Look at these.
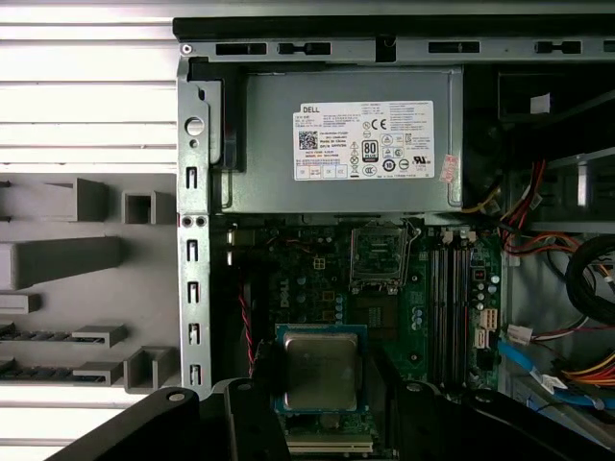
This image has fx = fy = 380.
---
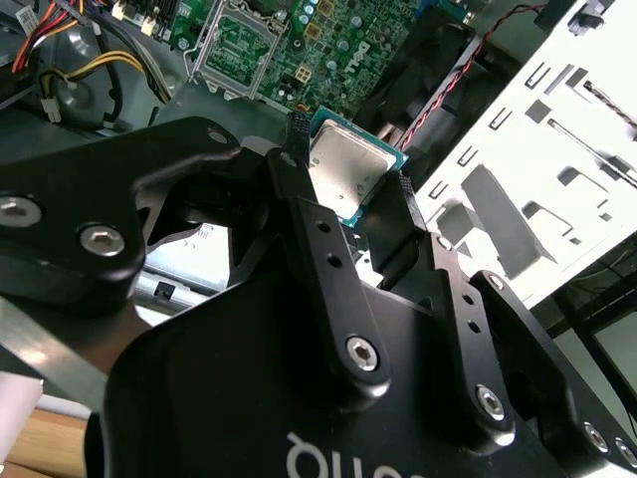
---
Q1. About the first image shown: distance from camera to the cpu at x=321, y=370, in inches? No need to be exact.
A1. 6

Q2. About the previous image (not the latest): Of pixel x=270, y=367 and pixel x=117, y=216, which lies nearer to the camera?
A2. pixel x=270, y=367

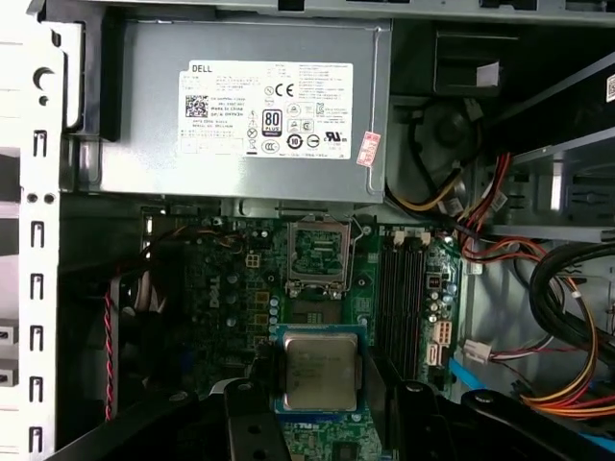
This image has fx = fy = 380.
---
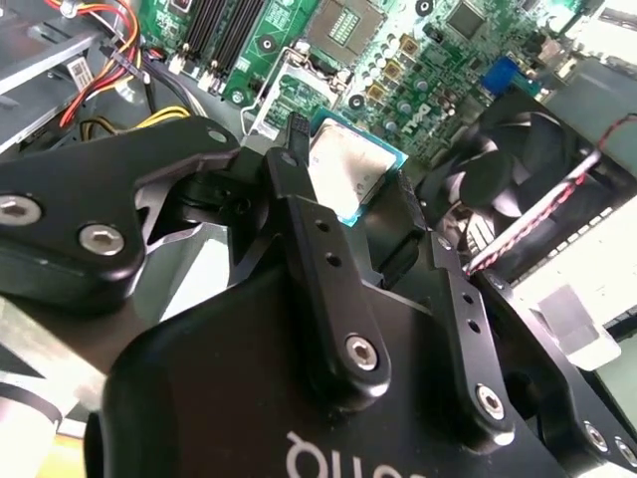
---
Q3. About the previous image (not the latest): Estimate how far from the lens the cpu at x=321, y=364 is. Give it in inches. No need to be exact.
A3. 6

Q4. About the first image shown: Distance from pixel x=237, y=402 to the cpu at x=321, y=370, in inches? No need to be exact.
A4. 2

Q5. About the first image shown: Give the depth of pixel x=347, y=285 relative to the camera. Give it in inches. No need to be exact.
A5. 14

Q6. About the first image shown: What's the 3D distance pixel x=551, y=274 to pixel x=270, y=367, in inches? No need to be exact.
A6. 14

